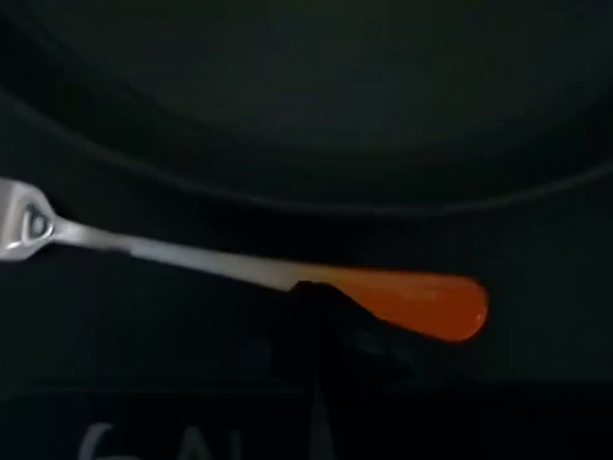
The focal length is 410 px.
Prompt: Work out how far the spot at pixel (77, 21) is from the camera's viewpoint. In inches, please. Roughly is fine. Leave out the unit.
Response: 4

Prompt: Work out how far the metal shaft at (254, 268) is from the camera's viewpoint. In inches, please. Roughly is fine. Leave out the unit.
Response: 4

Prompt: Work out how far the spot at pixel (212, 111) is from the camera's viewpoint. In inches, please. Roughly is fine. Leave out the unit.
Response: 4

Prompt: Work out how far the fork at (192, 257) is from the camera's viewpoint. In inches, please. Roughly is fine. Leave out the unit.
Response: 4

